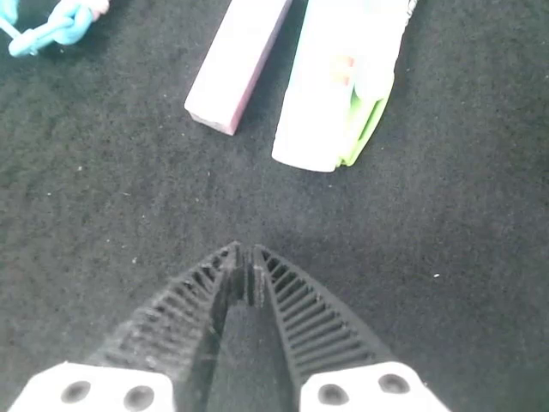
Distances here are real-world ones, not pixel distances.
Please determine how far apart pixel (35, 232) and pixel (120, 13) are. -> 89 mm.
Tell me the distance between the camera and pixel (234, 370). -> 141 mm.
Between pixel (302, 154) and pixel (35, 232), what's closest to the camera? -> Pixel (302, 154).
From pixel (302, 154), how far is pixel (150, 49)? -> 73 mm.
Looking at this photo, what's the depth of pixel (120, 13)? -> 150 mm.
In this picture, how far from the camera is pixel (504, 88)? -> 144 mm.
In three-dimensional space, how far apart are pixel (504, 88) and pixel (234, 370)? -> 143 mm.
